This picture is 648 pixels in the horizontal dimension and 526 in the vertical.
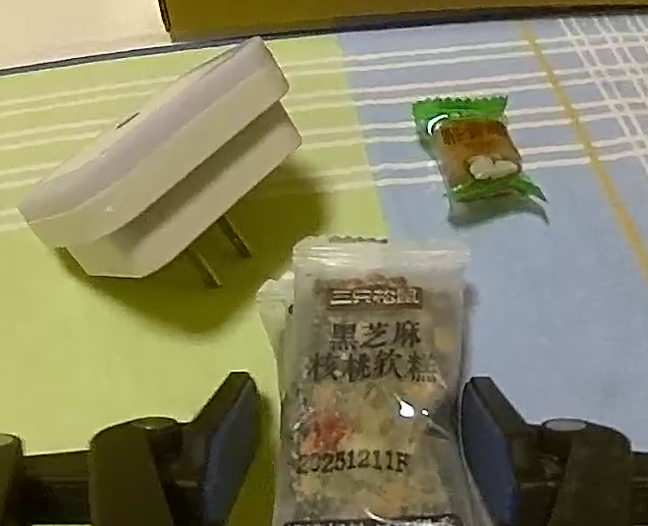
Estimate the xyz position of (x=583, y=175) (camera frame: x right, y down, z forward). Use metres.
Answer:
(0.080, -0.027, 0.215)

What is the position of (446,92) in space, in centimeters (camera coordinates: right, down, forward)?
(4.1, -5.7, 23.7)

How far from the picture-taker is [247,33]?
256mm

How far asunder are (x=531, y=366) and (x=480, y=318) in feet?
0.062

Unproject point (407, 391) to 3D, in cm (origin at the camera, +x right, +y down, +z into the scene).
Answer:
(1.7, 2.6, 14.5)

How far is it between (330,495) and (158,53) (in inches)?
7.00

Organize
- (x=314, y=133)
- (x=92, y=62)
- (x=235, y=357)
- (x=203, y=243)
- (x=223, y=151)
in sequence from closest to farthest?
(x=223, y=151), (x=235, y=357), (x=203, y=243), (x=314, y=133), (x=92, y=62)

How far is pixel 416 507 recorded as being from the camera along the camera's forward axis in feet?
0.425

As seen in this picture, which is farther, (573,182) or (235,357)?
(573,182)

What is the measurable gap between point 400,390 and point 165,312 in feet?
0.245

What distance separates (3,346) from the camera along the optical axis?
0.609 ft

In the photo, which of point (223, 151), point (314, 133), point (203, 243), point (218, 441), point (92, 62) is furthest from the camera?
point (92, 62)

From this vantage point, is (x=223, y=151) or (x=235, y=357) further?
(x=235, y=357)

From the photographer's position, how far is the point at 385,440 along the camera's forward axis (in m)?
0.139

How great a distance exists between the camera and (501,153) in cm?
20.5

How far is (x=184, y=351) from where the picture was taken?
0.607 feet

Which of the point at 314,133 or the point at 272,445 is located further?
the point at 314,133

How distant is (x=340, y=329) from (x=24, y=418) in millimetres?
86

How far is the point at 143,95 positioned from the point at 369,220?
9.2cm

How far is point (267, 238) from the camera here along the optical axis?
204 millimetres

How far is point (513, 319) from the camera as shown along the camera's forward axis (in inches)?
7.39

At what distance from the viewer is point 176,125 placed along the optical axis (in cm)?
15.4

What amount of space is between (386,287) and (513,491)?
68mm
